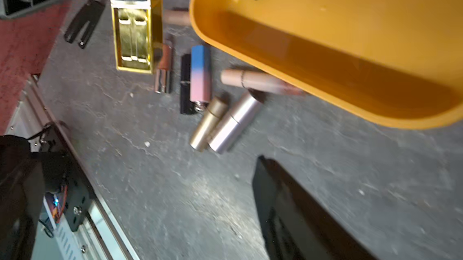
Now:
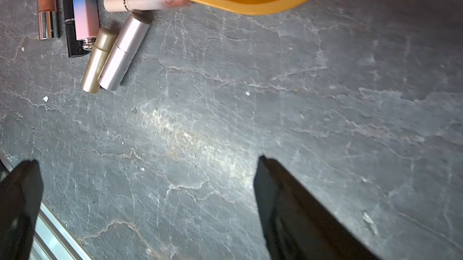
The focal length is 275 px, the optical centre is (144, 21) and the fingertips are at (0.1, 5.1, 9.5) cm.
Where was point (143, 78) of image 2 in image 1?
[250, 150]
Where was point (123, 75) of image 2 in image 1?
[231, 142]
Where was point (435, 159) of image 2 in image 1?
out of view
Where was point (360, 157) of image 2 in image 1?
out of view
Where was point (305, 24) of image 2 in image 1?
[428, 141]
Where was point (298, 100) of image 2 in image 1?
[419, 213]
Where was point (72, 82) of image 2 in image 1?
[176, 136]
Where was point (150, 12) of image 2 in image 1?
[263, 93]
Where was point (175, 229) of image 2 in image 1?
out of view
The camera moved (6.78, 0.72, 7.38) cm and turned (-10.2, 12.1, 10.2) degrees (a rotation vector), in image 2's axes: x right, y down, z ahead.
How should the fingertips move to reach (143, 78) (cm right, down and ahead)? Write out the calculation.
Match in image 1: (250, 150)
Lens distortion: small
With the camera's turn undone = (250, 150) rotated by (10.2, -12.1, -10.2) degrees = (198, 76)
Shift in x = 198 - 143 = 55 px
Pixels from centre = 198 - 144 = 54 px
Depth = (focal length × move right - pixels from centre × move ahead) / shift = (275 × 6.78 - 54 × 7.38) / 55 = (1864.5 - 398.52) / 55 = 1465.98 / 55 = 26.7 cm
Right of the camera ≈ -0.1 cm
Down from the camera ≈ 5.2 cm
Offset = (right, down, depth) - fingertips = (-0.1, 5.2, 26.7) - (0.1, 5.1, 9.5) = (-0.2, 0.1, 17.2) cm
Between the fingers? no
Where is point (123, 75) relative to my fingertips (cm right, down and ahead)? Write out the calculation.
Match in image 1: (231, 142)
Lens distortion: small
With the camera's turn undone = (231, 142) rotated by (10.2, -12.1, -10.2) degrees = (181, 73)
Shift in x = 181 - 123 = 58 px
Pixels from centre = 181 - 144 = 37 px
Depth = (focal length × move right - pixels from centre × move ahead) / shift = (275 × 6.78 - 37 × 7.38) / 58 = (1864.5 - 273.06) / 58 = 1591.44 / 58 = 27.4 cm
Right of the camera ≈ -2.1 cm
Down from the camera ≈ 5.1 cm
Offset = (right, down, depth) - fingertips = (-2.1, 5.1, 27.4) - (0.1, 5.1, 9.5) = (-2.2, 0.0, 17.9) cm
Between the fingers? no
